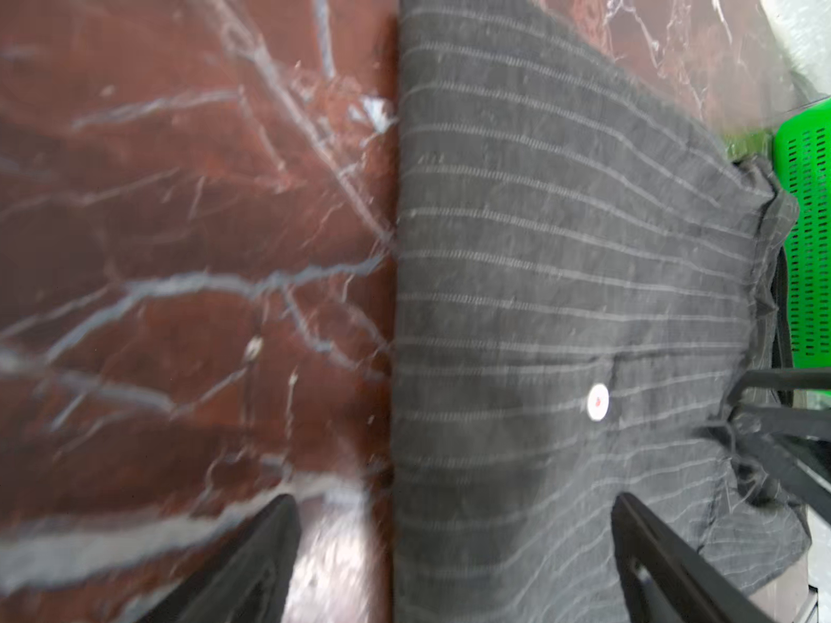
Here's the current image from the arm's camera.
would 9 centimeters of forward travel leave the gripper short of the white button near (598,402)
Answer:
No
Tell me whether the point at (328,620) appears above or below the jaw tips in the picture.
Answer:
The point at (328,620) appears below the jaw tips in the picture.
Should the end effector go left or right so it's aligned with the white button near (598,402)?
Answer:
I'd say right.
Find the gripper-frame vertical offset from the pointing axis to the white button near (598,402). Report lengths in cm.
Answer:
Looks like 0.4 centimeters up.
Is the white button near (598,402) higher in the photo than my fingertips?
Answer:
Yes.
